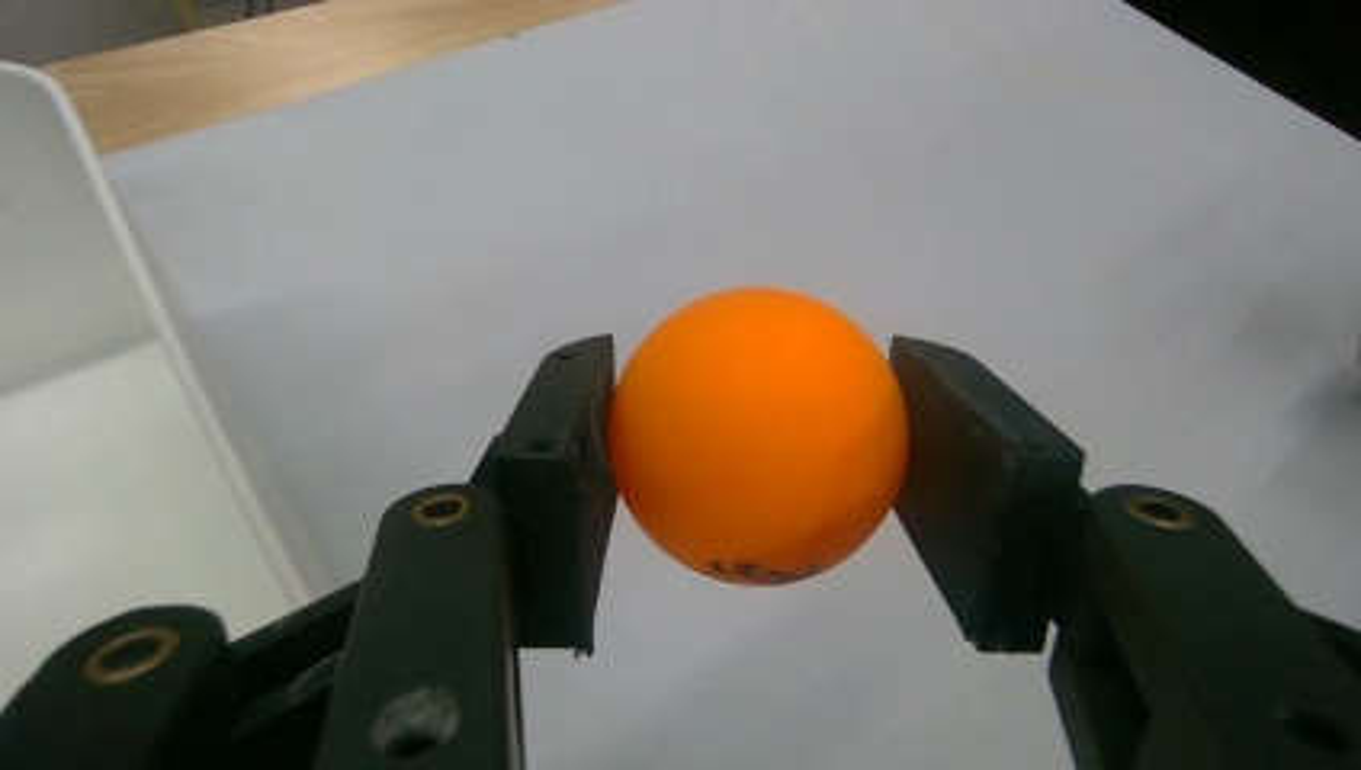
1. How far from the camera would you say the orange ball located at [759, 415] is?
8.2 centimeters
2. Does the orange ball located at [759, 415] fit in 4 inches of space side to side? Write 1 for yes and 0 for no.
1
